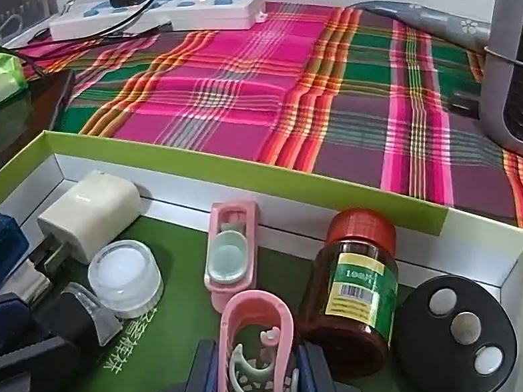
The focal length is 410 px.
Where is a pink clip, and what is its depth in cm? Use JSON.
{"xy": [233, 249], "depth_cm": 14.8}
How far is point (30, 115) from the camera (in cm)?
26.4
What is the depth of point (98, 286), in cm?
14.8
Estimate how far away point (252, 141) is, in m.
0.230
